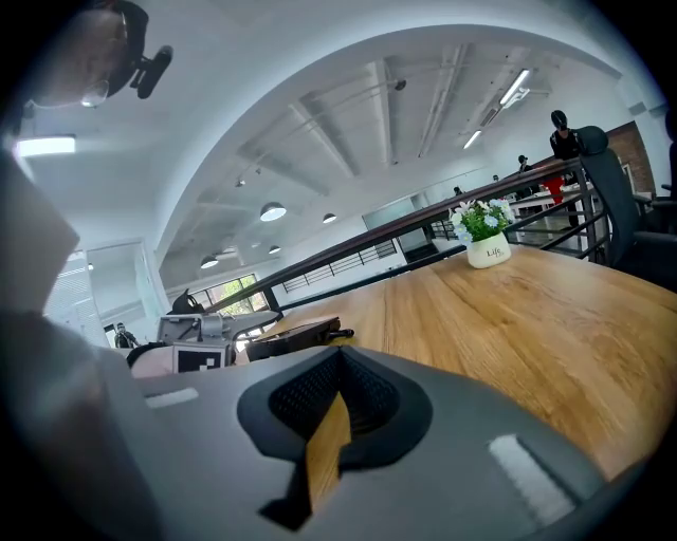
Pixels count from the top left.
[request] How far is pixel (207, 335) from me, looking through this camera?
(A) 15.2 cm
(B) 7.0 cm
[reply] A
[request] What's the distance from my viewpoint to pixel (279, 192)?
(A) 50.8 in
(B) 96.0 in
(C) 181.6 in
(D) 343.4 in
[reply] C
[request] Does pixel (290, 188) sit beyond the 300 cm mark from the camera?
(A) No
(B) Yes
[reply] B
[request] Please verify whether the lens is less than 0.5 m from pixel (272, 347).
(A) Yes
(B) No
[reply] A
